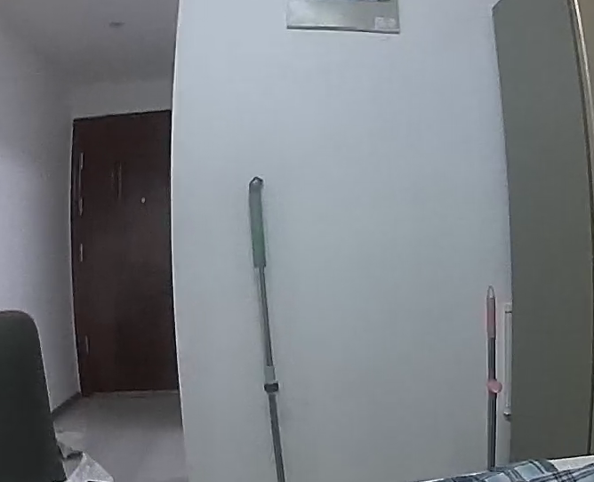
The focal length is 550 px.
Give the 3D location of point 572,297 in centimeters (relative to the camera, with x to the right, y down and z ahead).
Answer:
(62.7, 11.5, 113.3)

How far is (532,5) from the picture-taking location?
125.5cm

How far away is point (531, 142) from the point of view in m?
1.334

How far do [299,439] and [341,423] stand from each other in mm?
125

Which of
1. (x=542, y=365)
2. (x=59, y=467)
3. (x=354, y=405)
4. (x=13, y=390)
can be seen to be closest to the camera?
(x=13, y=390)

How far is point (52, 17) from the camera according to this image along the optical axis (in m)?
2.859

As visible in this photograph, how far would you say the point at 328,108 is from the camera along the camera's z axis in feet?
4.937

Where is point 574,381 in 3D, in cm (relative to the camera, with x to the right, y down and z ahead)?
(64.0, 30.9, 111.3)

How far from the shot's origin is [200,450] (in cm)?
142.0

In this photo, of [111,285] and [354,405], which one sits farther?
[111,285]

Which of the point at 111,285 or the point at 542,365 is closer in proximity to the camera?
the point at 542,365

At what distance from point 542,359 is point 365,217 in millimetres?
611

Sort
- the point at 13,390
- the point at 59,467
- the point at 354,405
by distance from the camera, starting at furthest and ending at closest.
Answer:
the point at 354,405
the point at 59,467
the point at 13,390

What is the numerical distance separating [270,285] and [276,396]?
30.0cm

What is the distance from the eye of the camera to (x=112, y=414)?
3.458 m

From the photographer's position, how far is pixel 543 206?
127.8cm

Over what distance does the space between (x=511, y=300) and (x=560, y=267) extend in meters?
0.321

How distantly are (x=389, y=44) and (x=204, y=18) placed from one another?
54.0cm

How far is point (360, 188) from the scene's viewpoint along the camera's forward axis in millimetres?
1496

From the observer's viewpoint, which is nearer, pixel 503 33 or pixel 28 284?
pixel 503 33

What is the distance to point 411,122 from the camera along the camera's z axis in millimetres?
1515

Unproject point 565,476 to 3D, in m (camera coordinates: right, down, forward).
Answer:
(0.248, 0.213, 0.429)

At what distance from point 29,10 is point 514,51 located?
2638mm
